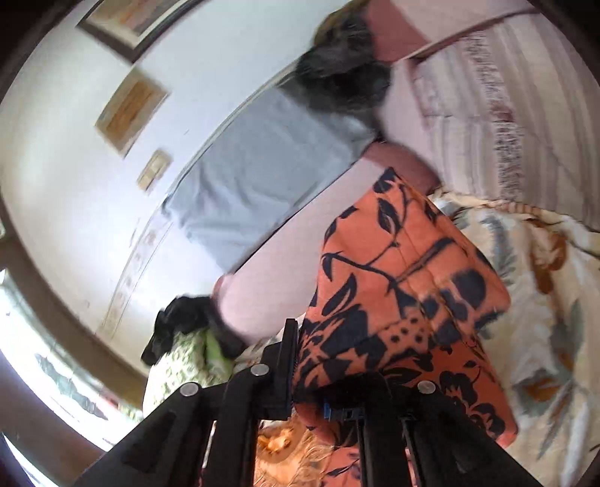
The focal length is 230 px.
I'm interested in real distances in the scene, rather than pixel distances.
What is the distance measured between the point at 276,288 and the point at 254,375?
0.537 metres

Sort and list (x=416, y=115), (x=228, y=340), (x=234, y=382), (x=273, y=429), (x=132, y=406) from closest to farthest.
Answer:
(x=234, y=382), (x=273, y=429), (x=416, y=115), (x=228, y=340), (x=132, y=406)

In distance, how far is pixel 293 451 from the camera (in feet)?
1.015

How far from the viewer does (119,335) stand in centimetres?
103.0

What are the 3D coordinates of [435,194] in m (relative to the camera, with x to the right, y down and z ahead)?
(0.328, -0.173, 0.488)

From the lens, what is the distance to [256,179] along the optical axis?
2.087ft

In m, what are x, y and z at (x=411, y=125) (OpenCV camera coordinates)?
(0.290, -0.375, 0.489)

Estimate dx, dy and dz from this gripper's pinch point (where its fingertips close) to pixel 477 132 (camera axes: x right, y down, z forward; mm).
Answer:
(333, -291, 166)

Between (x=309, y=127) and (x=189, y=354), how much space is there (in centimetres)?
77.2

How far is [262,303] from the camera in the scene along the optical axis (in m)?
0.619

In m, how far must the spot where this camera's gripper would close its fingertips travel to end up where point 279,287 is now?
0.481

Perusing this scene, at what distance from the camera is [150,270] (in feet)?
2.867

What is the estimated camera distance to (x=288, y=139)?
600 millimetres

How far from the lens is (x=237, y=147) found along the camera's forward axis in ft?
2.026

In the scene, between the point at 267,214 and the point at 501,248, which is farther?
the point at 267,214

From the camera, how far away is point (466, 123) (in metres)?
0.312

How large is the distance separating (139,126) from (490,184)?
3.732 ft

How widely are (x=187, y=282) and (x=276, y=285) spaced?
525mm

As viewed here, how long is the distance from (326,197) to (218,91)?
0.573 meters

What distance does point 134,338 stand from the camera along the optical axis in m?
1.041

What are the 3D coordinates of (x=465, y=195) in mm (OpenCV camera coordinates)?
(359, -152, 404)

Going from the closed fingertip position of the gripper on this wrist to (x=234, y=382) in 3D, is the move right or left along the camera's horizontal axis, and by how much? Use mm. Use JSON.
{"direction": "left", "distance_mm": 25}

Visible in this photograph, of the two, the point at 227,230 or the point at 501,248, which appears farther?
the point at 227,230

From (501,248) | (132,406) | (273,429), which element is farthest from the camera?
(132,406)

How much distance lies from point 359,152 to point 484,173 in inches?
14.55

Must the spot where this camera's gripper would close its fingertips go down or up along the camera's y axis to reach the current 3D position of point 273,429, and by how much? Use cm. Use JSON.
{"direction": "down", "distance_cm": 30.4}
